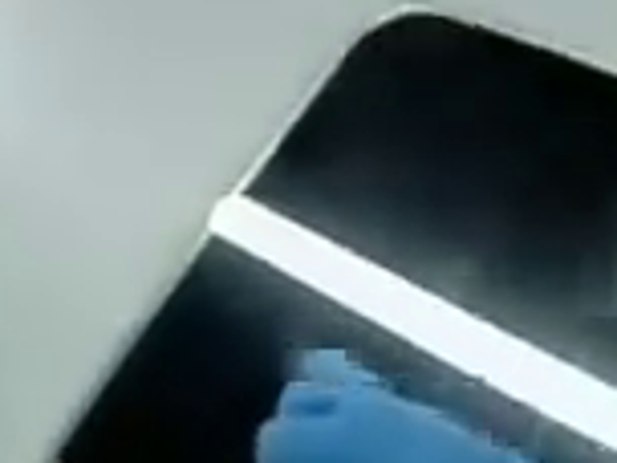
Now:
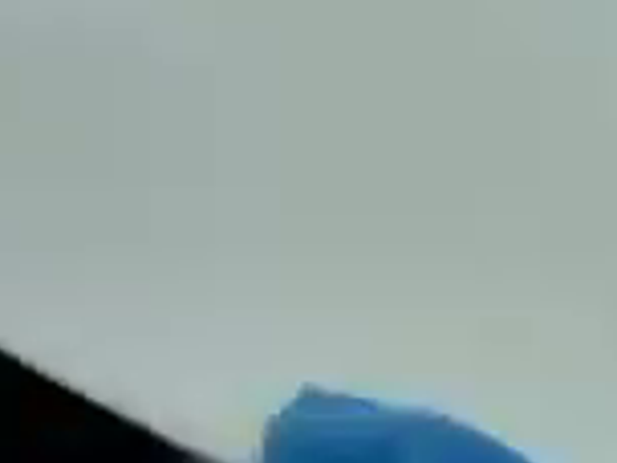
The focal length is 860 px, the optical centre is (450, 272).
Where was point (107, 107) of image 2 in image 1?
out of view
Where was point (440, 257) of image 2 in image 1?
out of view
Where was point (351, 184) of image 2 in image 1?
out of view
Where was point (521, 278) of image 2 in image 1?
out of view
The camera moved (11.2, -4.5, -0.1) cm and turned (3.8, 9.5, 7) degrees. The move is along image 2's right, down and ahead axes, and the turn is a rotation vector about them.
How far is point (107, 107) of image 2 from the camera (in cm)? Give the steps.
Match in image 1: out of view, so can't triangulate
Depth by eye ≈ 20.7 cm
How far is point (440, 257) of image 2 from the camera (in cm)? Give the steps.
Match in image 1: out of view, so can't triangulate
Depth by eye ≈ 16.9 cm
